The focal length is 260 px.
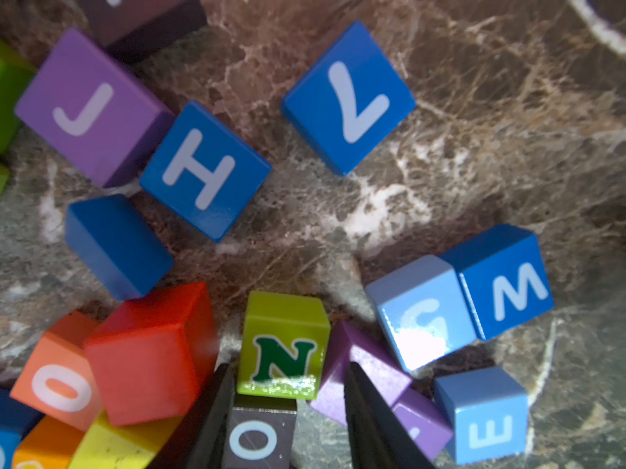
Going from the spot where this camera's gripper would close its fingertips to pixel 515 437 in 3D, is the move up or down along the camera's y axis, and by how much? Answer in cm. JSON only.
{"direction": "down", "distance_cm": 3.1}

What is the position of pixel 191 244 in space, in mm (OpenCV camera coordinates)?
(-46, 3, 95)

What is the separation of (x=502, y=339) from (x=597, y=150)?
3.11 inches

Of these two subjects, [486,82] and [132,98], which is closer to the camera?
[132,98]

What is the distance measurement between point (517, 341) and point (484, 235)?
54 mm

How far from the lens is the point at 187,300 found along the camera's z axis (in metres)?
0.08

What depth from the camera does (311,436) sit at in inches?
4.91

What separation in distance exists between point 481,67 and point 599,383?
149mm

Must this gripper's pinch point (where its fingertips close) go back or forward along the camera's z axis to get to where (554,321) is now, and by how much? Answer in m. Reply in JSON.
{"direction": "forward", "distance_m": 0.033}

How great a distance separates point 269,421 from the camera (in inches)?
3.97

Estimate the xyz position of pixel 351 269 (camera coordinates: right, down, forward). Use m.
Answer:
(0.014, 0.013, 0.108)

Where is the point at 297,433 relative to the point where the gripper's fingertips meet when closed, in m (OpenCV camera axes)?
(0.002, 0.038, 0.027)

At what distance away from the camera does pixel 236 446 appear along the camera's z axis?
0.10 meters

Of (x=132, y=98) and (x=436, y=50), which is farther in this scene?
(x=436, y=50)

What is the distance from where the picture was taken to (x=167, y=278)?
0.10 meters

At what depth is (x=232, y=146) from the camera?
2.98 inches

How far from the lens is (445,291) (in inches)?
3.87

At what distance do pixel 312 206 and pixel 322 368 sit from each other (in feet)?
0.18

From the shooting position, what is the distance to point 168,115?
2.98 inches

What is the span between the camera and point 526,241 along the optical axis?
0.324 feet

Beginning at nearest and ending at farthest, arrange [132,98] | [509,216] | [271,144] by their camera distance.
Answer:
[132,98]
[271,144]
[509,216]

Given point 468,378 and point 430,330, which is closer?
point 430,330

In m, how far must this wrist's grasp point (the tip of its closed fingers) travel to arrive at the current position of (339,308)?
0.03

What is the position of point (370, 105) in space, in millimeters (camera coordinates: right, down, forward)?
(16, -36, 80)

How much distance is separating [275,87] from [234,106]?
0.01m

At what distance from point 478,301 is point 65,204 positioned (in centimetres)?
15.1

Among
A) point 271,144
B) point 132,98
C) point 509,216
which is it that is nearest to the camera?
point 132,98
